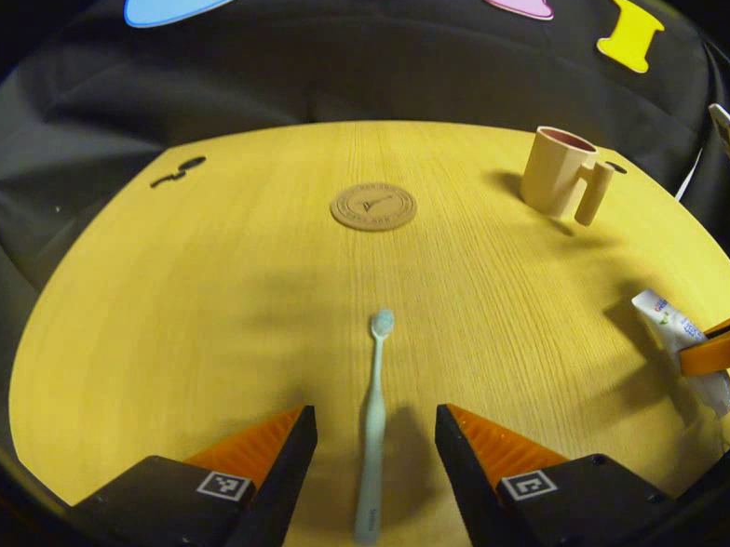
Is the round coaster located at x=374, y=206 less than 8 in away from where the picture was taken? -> No
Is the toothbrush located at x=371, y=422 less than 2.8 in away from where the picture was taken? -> No
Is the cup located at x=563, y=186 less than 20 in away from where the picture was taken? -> Yes
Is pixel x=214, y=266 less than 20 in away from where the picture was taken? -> Yes
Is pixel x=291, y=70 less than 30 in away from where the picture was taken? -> Yes
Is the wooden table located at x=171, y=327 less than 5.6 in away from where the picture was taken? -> No
